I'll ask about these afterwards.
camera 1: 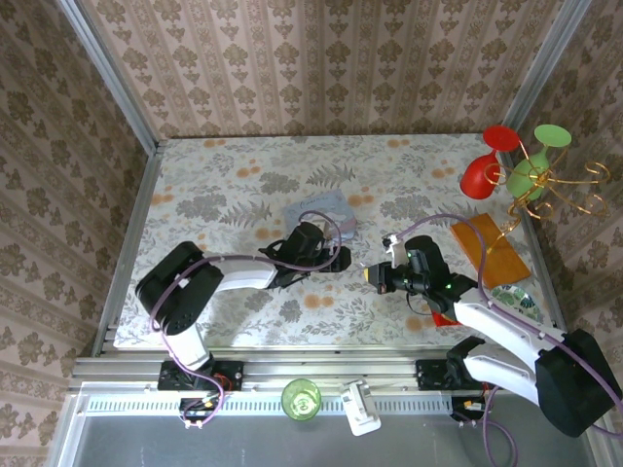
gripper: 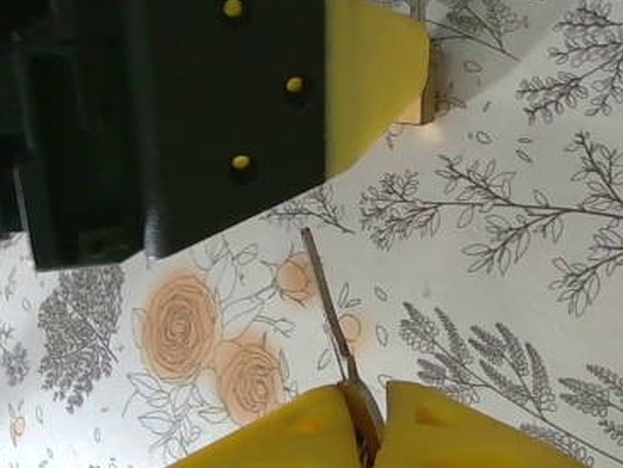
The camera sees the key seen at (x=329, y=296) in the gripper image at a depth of 0.209 metres.
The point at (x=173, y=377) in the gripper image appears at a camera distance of 0.249 metres.
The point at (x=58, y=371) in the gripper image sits 0.290 metres from the camera.
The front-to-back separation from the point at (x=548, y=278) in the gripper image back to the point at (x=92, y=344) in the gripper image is 0.109 metres.
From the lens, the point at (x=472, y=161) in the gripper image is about 0.191 metres away.
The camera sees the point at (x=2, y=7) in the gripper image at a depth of 0.125 metres.
